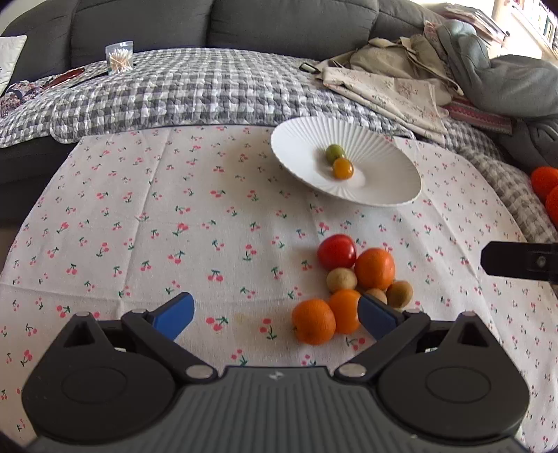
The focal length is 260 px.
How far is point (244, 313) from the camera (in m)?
0.209
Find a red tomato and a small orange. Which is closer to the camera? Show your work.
Red tomato: pixel (338, 250), depth ~ 23.4 cm
Small orange: pixel (313, 316), depth ~ 18.1 cm
Depths: 18.1 < 23.4
Closer to the camera: small orange
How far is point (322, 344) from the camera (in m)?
0.186
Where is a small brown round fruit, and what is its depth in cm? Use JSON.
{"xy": [400, 293], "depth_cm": 21.4}
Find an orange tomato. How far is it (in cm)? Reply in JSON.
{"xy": [375, 266], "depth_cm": 21.7}
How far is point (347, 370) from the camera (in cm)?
6.0
